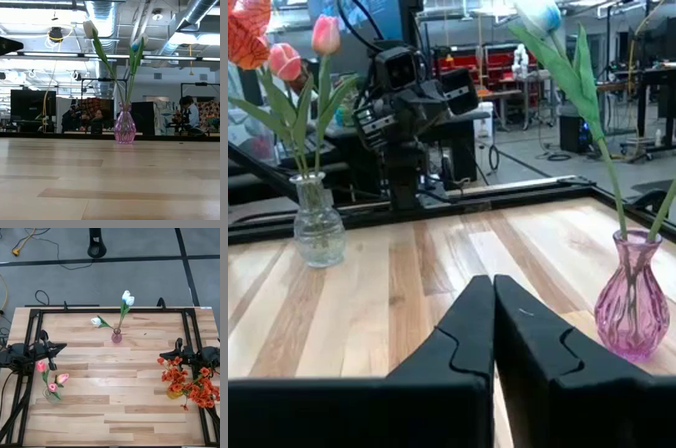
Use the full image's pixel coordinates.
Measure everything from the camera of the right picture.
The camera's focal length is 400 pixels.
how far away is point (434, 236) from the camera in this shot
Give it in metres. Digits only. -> 0.680
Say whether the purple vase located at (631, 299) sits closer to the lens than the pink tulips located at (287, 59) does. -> Yes
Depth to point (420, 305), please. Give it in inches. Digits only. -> 18.7
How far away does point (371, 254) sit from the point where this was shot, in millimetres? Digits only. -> 635
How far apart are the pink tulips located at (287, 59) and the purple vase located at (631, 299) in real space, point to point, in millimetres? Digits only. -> 415
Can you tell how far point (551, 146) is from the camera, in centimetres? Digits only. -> 628.4
